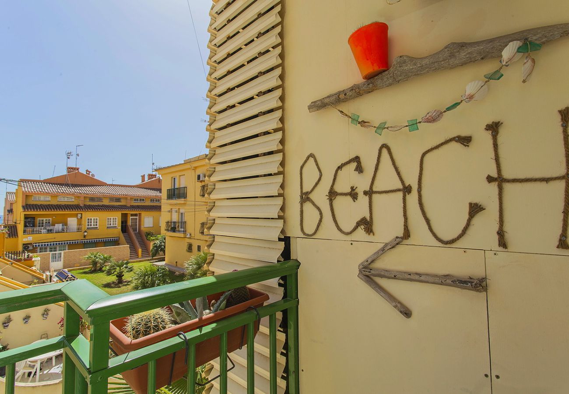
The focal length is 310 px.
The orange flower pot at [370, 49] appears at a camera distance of 90 centimeters.
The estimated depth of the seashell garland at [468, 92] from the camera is 82 centimeters.
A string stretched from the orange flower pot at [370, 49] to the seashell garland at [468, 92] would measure 29 centimeters.
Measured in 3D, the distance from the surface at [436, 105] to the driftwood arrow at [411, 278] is 49 centimeters.
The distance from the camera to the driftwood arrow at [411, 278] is 89 centimeters.
